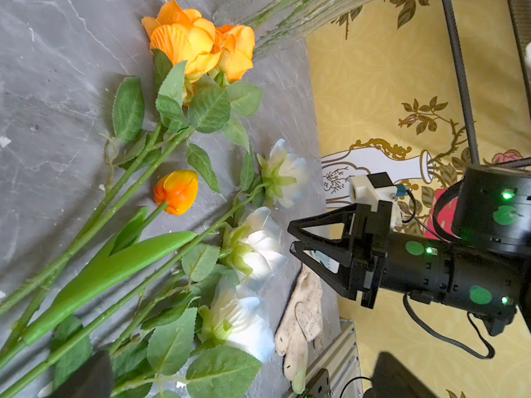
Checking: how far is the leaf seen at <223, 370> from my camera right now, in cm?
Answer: Maybe 23.1 centimetres.
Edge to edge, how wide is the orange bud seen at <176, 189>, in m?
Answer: 0.033 metres or so.
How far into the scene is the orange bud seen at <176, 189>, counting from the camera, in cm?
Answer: Around 25.5 centimetres.
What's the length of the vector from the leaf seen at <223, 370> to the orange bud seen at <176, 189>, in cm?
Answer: 14.2 centimetres
